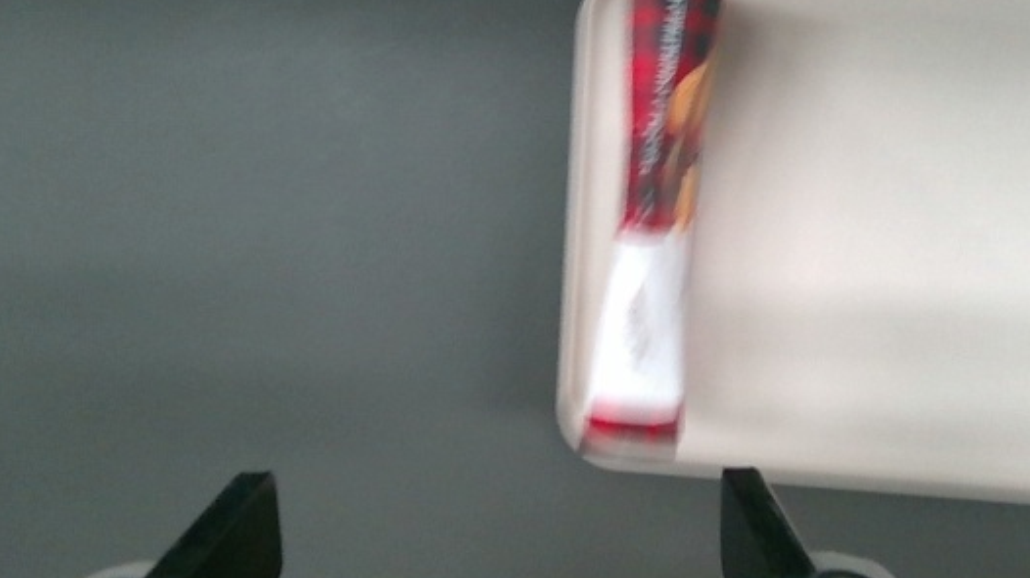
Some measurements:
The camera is 41.1 cm above the table.
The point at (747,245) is 0.0 cm above the table.
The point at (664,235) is 10.1 cm above the table.
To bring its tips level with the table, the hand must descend 25.4 cm.
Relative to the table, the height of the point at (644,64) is 10.0 cm.
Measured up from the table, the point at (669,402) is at 10.3 cm.
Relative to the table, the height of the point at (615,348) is 10.5 cm.
